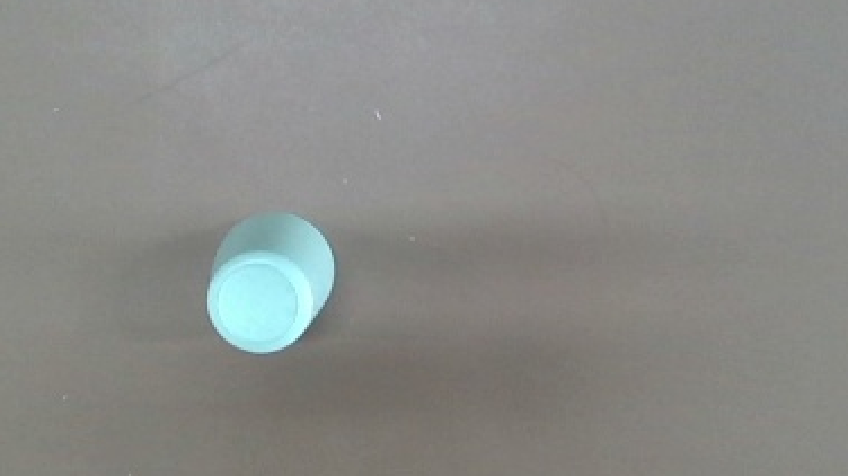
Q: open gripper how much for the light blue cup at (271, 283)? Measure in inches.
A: 2.4 inches.
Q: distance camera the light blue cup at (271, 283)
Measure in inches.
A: 17.9 inches.
